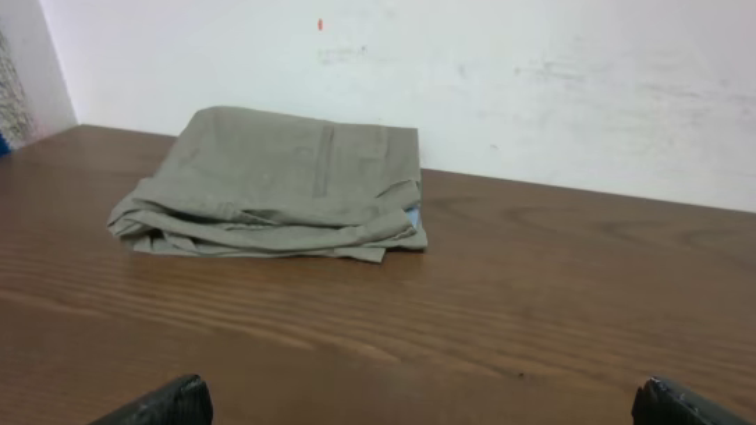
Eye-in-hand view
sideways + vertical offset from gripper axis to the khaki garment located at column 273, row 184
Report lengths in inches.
6.4 inches to the left / 3.3 inches down
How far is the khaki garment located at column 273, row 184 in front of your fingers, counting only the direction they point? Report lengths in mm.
roughly 388 millimetres
